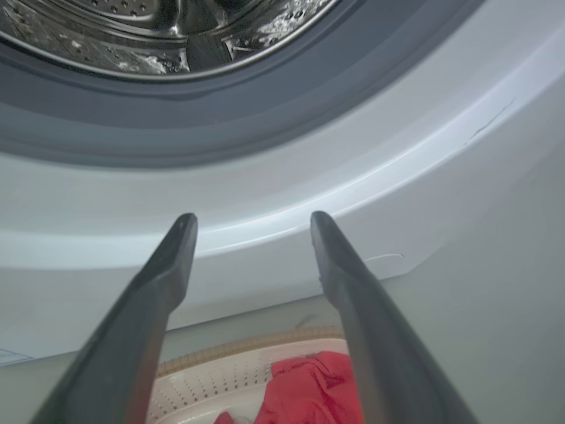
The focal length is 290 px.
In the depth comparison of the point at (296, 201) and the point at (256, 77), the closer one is the point at (256, 77).
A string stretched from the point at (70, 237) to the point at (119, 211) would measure 4 centimetres.
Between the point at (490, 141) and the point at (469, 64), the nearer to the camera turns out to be the point at (469, 64).
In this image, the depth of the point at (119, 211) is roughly 20 centimetres.
